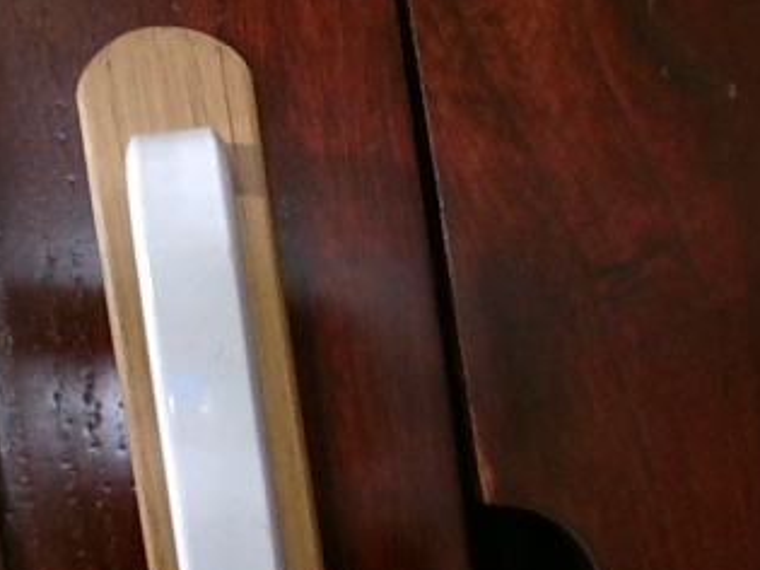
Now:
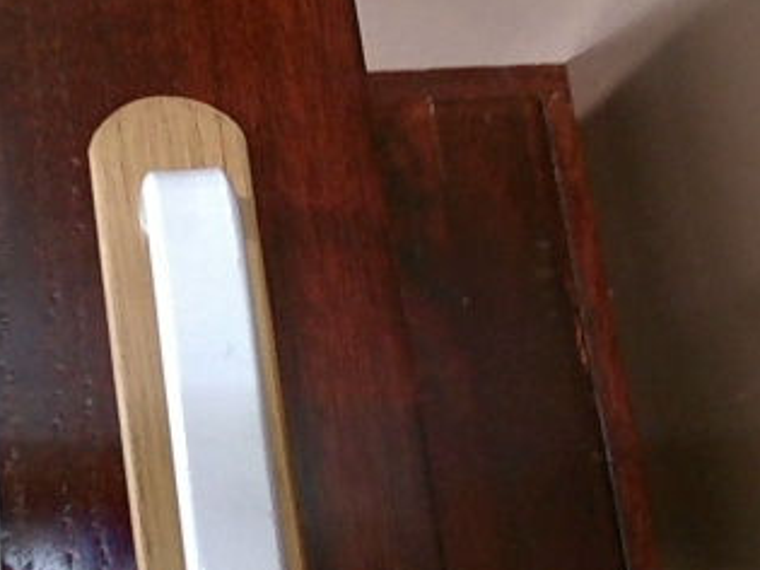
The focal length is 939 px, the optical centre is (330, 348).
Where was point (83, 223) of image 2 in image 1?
moved
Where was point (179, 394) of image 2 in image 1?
moved
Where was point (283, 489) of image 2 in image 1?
moved
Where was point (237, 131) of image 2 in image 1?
moved
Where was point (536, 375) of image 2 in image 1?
out of view
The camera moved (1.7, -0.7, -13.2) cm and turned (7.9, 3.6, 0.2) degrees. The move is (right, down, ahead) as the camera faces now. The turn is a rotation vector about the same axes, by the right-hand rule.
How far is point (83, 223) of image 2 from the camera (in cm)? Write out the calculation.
In image 1: it moved, so can't triangulate
Depth: about 16.7 cm
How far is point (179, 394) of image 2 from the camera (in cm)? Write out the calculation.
In image 1: it moved, so can't triangulate
Depth: about 13.5 cm
